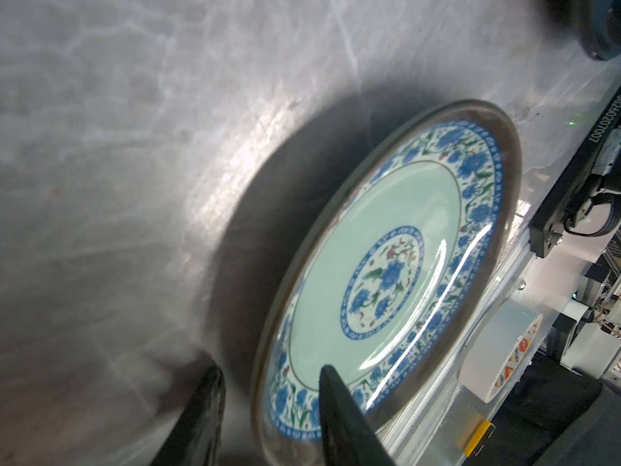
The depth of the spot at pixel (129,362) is 71 millimetres.
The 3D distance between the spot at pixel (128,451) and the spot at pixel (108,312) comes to 49 millimetres.
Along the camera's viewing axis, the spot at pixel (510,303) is 300 millimetres out.
